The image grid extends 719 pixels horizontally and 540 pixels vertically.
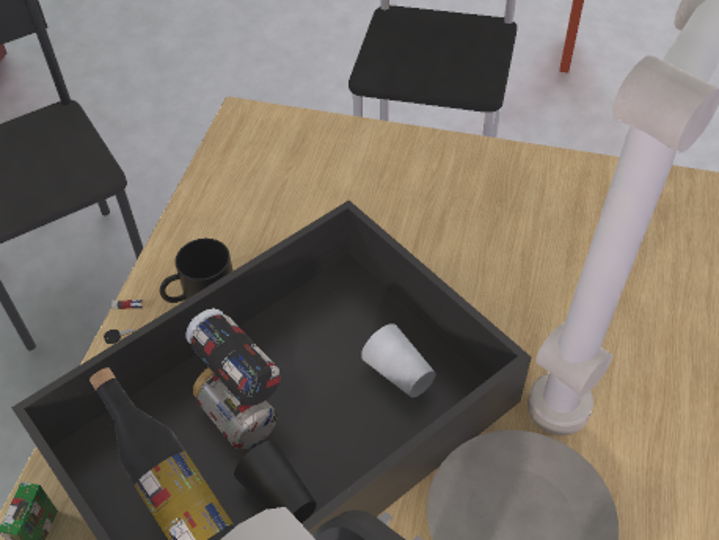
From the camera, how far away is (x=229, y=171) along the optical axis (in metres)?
1.63

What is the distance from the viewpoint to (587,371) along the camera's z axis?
1.15 metres

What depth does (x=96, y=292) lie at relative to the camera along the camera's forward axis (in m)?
2.58

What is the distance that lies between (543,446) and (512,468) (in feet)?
0.18

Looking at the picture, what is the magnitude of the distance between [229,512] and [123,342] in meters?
0.28

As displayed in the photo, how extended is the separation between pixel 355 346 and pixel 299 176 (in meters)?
0.40

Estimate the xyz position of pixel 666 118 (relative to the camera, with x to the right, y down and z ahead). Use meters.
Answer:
(0.293, -0.144, 0.839)

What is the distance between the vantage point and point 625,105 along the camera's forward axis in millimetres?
864

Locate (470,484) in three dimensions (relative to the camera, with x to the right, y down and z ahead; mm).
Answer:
(154, 300, 1216)

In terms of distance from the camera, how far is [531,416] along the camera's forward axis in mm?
1280

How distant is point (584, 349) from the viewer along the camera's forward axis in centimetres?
113.1

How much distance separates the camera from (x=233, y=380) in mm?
1178

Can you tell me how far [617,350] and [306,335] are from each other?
0.49 meters

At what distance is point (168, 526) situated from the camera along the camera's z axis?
3.457 ft

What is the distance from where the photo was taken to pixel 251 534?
20.67 inches

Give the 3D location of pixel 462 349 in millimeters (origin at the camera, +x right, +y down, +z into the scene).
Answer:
(157, 122, 1339)
